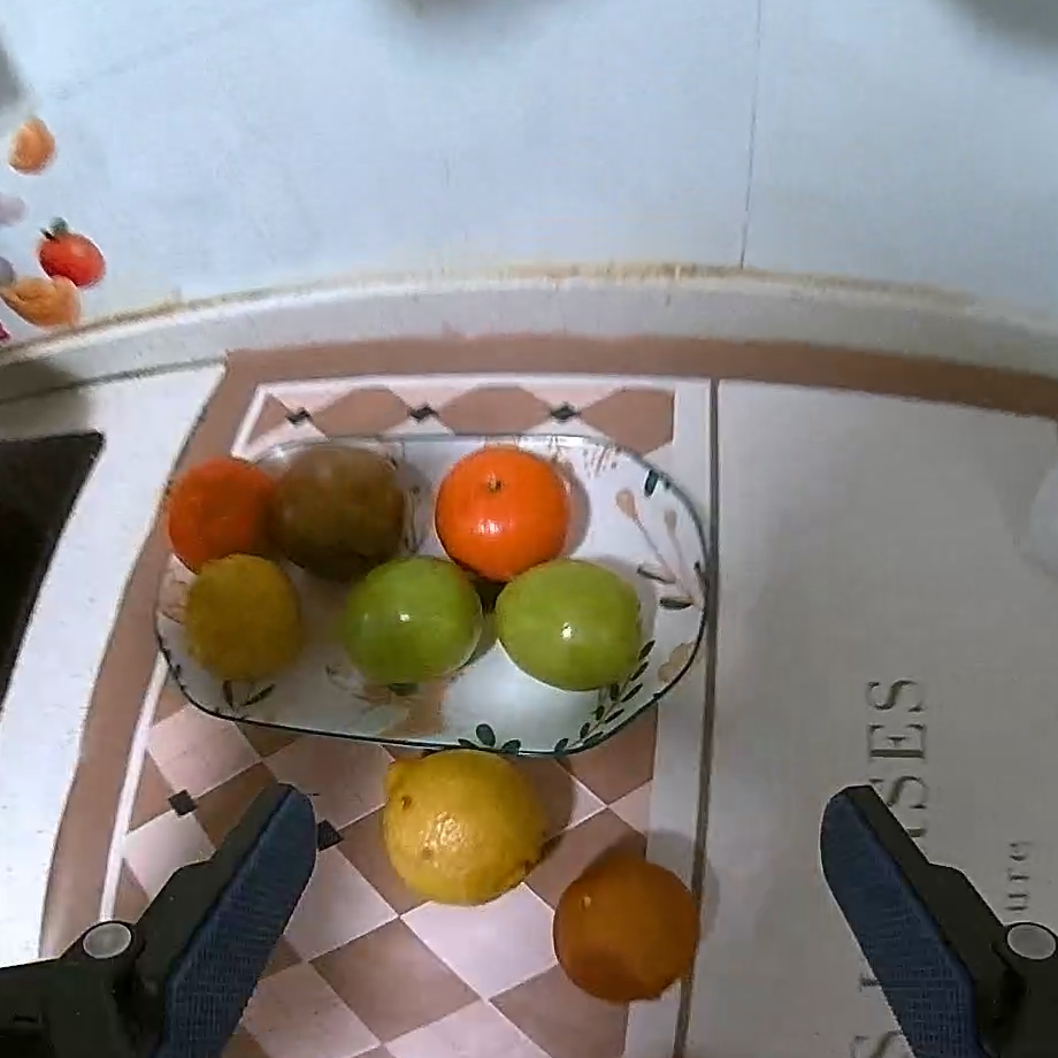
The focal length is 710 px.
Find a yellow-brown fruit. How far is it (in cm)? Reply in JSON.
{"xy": [243, 615], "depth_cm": 29.1}
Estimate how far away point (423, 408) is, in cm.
40.3
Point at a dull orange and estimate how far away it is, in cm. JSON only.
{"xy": [625, 929], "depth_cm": 22.7}
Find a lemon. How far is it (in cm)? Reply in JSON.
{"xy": [461, 825], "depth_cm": 24.1}
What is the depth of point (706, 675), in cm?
31.7
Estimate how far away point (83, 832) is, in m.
0.308
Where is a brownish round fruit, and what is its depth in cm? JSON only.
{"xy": [343, 511], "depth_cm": 30.3}
